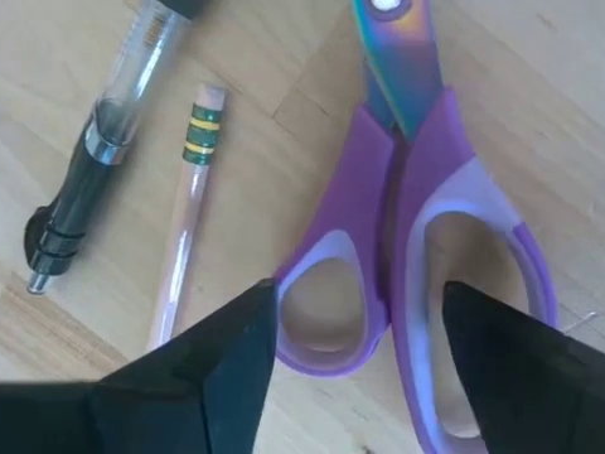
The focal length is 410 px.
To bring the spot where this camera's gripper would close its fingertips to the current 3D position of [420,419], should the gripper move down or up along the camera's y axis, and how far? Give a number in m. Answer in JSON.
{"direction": "down", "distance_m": 0.029}

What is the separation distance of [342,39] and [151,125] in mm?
54

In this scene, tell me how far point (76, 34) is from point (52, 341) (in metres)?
0.10

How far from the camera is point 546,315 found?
0.09m

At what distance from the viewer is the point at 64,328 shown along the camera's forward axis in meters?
0.14

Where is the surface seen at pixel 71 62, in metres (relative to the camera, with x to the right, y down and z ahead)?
(-0.060, -0.043, 0.107)

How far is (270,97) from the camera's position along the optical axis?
0.325 feet

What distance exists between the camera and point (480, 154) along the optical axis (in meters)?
0.09

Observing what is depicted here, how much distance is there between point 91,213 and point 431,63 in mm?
98

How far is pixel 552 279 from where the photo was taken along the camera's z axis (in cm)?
9.8

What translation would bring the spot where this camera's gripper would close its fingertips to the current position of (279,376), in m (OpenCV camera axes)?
(-0.023, 0.027, 0.014)

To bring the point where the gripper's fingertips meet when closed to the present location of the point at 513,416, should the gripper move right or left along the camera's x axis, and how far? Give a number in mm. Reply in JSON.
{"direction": "right", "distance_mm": 19}

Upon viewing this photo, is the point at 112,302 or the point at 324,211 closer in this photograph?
the point at 324,211

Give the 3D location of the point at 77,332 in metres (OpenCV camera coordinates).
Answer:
(-0.073, 0.034, 0.135)

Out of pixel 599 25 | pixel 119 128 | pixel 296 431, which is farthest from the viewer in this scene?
pixel 296 431

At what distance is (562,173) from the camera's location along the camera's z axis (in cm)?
9.0

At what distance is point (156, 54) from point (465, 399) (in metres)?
0.12

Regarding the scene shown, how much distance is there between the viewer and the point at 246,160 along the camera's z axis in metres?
0.10

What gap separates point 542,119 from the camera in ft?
0.29

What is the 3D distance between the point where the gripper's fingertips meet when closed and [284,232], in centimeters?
2.7

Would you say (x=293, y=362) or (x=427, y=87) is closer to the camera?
(x=427, y=87)

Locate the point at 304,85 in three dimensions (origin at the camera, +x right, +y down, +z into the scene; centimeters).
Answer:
(0.1, -3.4, 9.6)

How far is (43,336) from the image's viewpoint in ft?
0.46

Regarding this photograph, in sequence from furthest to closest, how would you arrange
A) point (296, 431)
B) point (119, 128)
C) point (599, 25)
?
point (296, 431), point (119, 128), point (599, 25)

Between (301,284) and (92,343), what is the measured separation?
0.253 feet

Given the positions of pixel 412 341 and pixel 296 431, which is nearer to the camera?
pixel 412 341

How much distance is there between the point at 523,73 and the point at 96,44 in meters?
0.10
